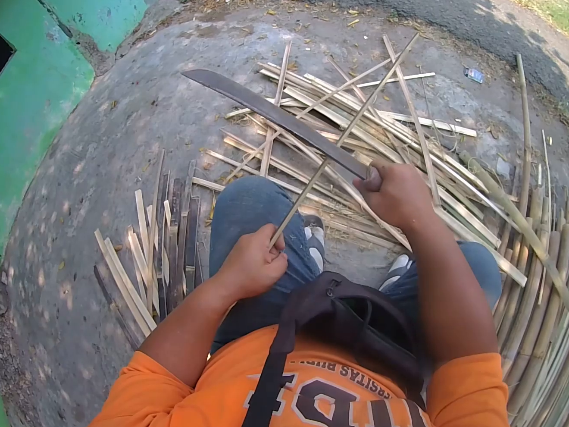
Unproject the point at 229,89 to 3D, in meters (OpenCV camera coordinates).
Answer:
(-0.073, -0.161, 0.315)

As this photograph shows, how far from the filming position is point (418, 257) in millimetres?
324

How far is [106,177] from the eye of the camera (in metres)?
0.951

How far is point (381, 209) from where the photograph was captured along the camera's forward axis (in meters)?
0.363

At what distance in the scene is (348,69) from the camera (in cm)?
101.2

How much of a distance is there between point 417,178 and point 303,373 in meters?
0.307

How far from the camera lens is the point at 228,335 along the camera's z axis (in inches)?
16.68

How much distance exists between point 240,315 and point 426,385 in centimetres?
32.4

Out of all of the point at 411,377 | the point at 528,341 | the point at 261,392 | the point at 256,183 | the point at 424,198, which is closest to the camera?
the point at 261,392

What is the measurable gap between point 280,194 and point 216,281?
191 mm

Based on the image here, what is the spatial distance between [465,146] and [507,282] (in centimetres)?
53.8

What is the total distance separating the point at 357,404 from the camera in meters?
0.233

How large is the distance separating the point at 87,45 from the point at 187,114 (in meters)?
1.149

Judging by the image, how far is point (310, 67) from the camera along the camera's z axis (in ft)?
3.429

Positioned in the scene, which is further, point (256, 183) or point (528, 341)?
point (528, 341)

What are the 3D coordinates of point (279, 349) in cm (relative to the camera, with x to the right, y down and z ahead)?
(-0.6, 13.9, 24.8)

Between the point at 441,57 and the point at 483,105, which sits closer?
the point at 483,105

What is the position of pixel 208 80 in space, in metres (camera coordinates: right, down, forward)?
(-0.105, -0.180, 0.319)

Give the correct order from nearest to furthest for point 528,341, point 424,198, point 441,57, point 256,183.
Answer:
point 424,198 → point 256,183 → point 528,341 → point 441,57

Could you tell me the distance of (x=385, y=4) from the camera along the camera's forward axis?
3.584 ft

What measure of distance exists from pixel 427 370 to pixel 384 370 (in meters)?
0.092

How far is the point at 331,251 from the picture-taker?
79.4 centimetres
